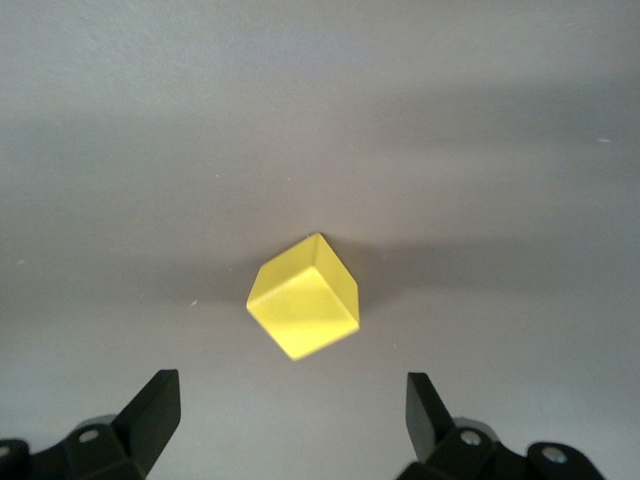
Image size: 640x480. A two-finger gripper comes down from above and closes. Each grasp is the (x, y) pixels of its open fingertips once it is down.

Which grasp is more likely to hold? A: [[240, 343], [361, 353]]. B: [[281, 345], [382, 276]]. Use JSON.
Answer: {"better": "B", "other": "slips"}

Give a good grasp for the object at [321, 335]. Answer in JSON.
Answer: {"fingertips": [[241, 284], [371, 300]]}

